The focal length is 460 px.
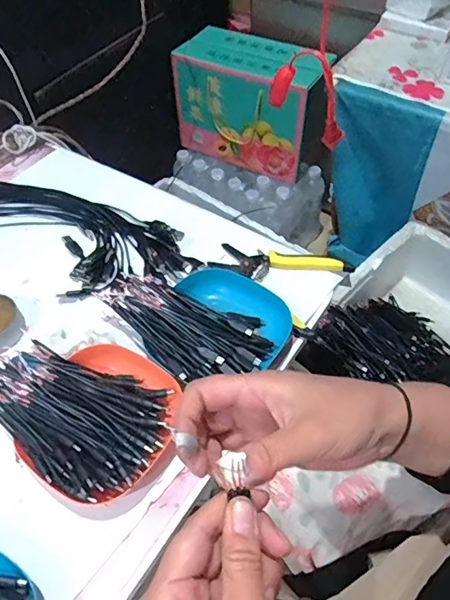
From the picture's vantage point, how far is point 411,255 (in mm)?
921

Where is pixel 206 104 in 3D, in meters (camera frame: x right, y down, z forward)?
(-0.041, -0.438, 1.026)

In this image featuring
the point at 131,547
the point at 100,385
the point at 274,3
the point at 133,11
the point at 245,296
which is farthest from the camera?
the point at 274,3

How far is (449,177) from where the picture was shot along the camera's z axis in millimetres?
766

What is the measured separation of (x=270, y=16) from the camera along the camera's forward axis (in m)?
1.025

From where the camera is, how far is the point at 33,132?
27.58 inches

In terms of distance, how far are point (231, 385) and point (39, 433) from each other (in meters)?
0.210

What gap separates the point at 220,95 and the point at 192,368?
0.741 metres

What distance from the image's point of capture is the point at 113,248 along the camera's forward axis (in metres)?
0.588

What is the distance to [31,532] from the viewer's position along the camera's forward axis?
39.8 centimetres

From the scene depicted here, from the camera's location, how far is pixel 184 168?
1142 mm

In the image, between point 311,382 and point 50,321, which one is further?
point 50,321

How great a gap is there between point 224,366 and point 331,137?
1.057ft

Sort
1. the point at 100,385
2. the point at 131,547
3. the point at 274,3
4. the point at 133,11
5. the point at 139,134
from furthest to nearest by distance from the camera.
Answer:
the point at 139,134 > the point at 274,3 > the point at 133,11 > the point at 100,385 > the point at 131,547

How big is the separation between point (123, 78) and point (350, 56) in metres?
0.500

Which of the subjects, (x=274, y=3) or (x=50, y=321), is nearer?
(x=50, y=321)

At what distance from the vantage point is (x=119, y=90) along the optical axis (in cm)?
103.8

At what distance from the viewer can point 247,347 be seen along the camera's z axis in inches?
18.43

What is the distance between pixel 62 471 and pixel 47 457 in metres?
0.019

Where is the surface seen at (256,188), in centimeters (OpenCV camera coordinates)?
(7.5, -26.1, 107.1)

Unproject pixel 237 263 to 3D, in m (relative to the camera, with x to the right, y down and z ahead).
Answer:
(0.015, -0.046, 0.570)

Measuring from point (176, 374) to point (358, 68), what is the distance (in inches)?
25.20

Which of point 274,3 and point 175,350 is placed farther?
point 274,3
